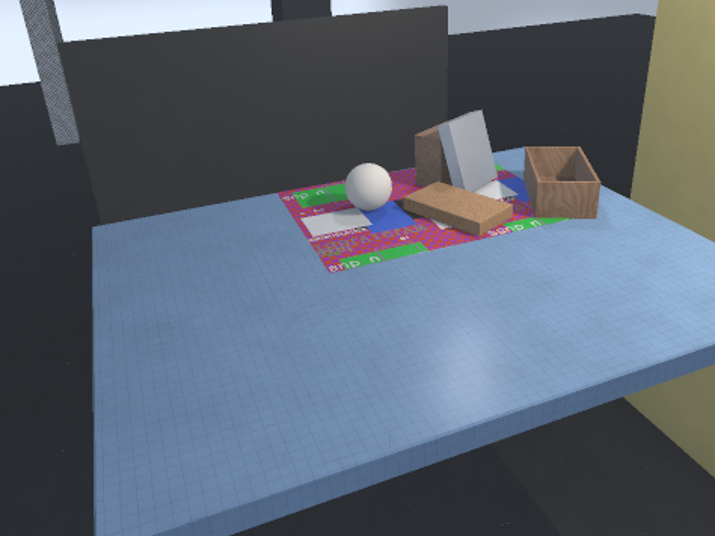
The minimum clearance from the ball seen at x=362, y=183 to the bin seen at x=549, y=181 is 197 millimeters.
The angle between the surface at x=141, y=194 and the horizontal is 90 degrees.
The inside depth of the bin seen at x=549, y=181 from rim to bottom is 48 millimeters.
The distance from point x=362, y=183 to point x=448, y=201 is 121 millimeters.
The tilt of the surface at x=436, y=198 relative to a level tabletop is 1 degree.
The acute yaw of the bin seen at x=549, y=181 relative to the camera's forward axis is 9 degrees.
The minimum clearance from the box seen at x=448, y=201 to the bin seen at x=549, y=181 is 31 millimeters.
